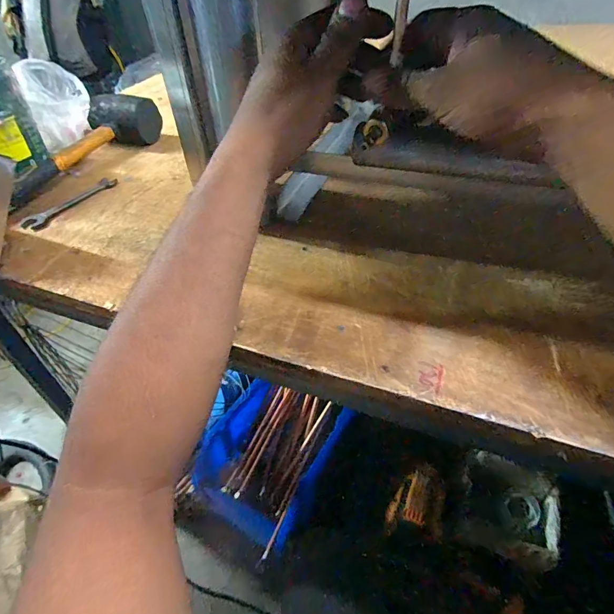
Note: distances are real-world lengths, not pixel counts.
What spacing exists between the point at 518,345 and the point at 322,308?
14.1cm

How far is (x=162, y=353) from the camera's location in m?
0.235

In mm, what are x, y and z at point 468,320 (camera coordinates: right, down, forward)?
(120, 10, 302)

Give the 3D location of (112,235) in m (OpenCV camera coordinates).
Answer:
(-0.204, -0.075, 0.396)

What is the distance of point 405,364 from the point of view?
273mm

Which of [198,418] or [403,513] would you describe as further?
[403,513]

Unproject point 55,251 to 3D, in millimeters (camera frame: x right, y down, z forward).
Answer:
(-252, -56, 376)

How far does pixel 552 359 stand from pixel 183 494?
0.724 meters

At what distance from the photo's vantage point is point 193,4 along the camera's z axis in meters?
0.278

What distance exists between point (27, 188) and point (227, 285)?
0.381m

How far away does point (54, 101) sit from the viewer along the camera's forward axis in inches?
19.86

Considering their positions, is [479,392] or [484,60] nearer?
[484,60]

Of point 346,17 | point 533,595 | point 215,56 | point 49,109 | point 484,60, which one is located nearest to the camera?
point 484,60

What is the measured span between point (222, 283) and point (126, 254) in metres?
0.169

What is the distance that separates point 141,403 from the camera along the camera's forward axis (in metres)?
0.226

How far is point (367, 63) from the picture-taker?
26.1cm

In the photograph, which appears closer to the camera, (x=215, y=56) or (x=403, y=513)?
(x=215, y=56)

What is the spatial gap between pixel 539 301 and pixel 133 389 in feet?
0.977

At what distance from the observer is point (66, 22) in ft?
3.341

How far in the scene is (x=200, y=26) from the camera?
0.944 ft

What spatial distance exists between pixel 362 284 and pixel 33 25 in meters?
1.287

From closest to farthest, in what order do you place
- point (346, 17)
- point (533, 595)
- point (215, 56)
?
1. point (346, 17)
2. point (215, 56)
3. point (533, 595)

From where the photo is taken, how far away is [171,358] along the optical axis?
238 mm
